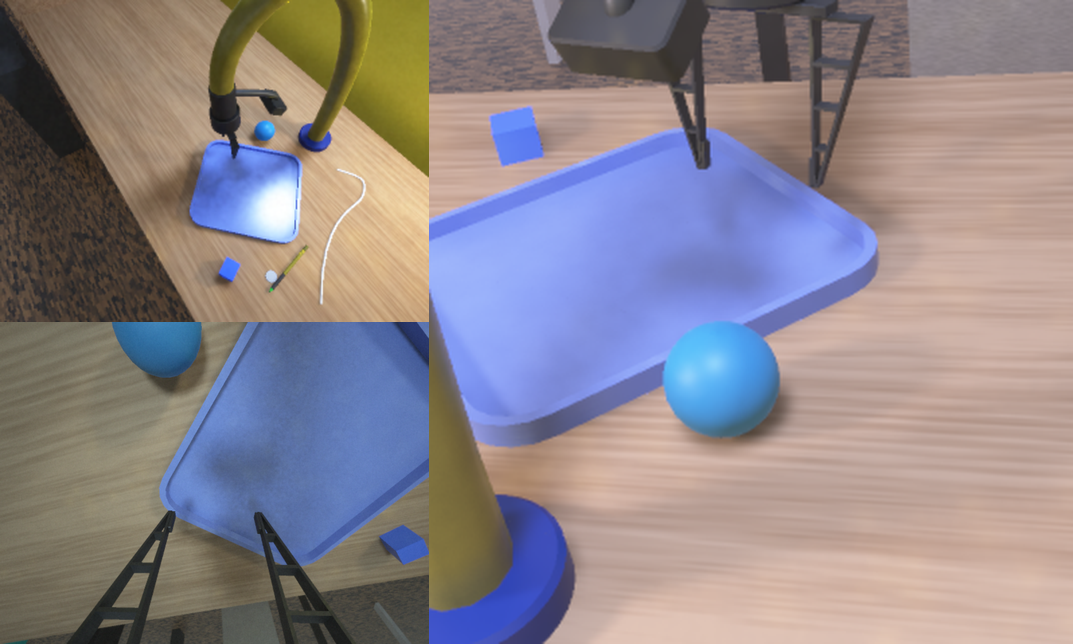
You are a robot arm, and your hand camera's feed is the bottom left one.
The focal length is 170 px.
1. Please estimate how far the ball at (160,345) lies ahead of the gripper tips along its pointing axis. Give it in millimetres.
27 millimetres.
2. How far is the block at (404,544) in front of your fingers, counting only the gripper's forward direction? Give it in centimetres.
4.0 centimetres.
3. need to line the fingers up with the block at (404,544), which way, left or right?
Right.
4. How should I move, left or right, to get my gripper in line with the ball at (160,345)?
Left.
